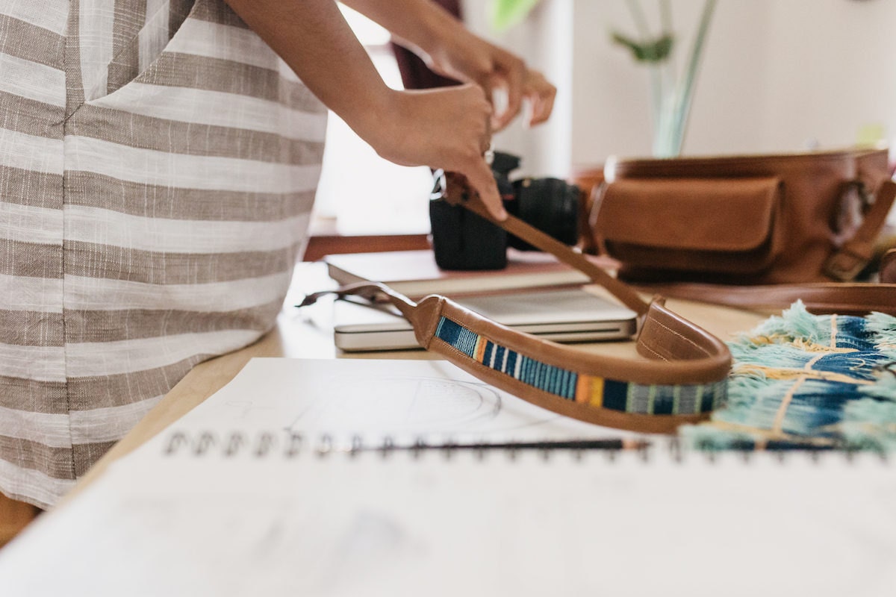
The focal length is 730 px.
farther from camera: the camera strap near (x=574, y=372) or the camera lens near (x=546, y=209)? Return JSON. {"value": "camera lens"}
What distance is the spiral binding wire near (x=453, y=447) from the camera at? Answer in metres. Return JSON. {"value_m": 0.330}
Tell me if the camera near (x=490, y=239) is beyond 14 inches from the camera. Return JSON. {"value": true}
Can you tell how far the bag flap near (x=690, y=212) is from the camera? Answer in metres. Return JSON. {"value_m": 0.757}
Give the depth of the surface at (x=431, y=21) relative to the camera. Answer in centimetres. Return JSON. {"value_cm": 85.4}
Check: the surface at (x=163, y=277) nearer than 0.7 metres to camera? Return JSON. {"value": true}
